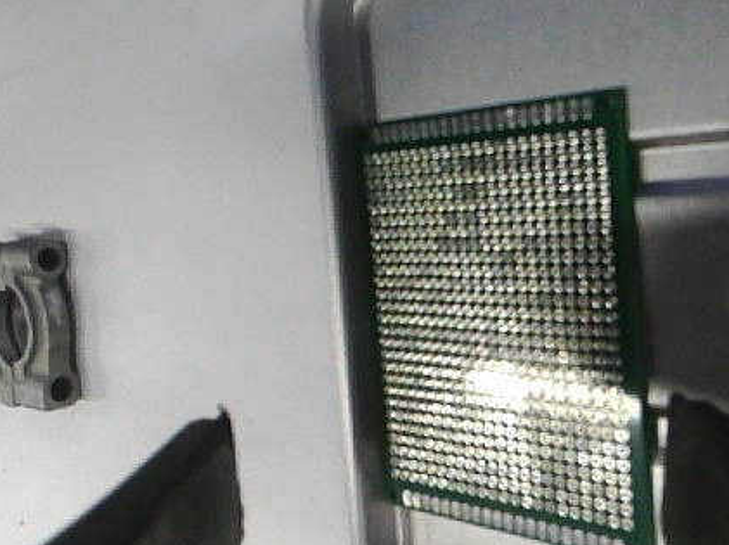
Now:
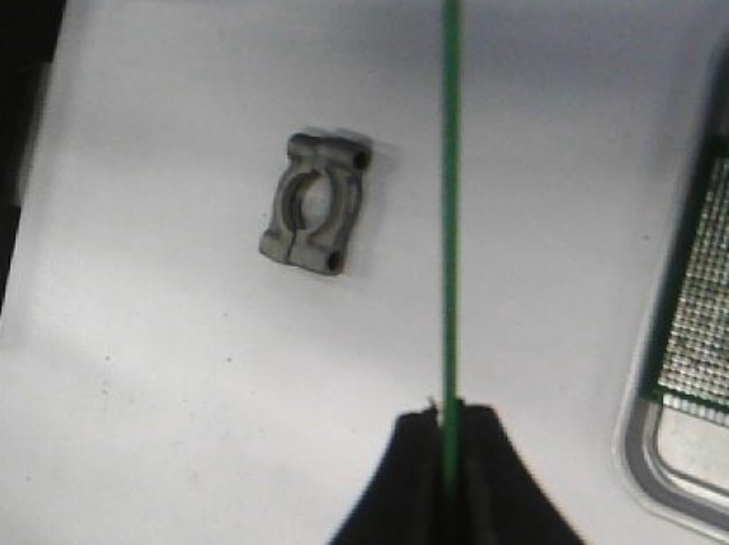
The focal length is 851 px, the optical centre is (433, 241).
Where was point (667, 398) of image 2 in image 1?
[406, 496]
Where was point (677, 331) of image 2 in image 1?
[392, 399]
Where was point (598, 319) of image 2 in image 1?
[319, 399]
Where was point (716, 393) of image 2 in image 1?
[453, 479]
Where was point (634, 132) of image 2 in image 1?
[285, 143]
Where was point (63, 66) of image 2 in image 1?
out of view
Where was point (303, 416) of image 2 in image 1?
out of view
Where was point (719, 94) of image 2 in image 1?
[336, 67]
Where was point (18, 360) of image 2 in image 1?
out of view
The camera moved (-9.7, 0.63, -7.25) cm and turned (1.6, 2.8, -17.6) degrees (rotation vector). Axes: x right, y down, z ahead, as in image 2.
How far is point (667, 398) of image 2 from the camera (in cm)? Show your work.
Match in image 1: (406, 496)
Lens distortion: small
Without the rotation = (406, 496) rotated by (-1.6, -2.8, 17.6) degrees = (284, 496)
Disparity in x = 284 - 667 = -383 px
Pixels from centre = 284 - 433 = -149 px
Depth = (focal length * move right - pixels from centre * move ahead) / disparity = (851 * (-9.7) - (-149) * (-7.25)) / (-383) = (-8254.7 - 1080.25) / (-383) = -9334.95 / (-383) = 24.4 cm
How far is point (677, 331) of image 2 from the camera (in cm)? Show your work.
Match in image 1: (392, 399)
Lens distortion: small
Without the rotation = (392, 399) rotated by (-1.6, -2.8, 17.6) degrees = (300, 398)
Disparity in x = 300 - 677 = -377 px
Pixels from centre = 300 - 433 = -133 px
Depth = (focal length * move right - pixels from centre * move ahead) / disparity = (851 * (-9.7) - (-133) * (-7.25)) / (-377) = (-8254.7 - 964.25) / (-377) = -9218.95 / (-377) = 24.5 cm
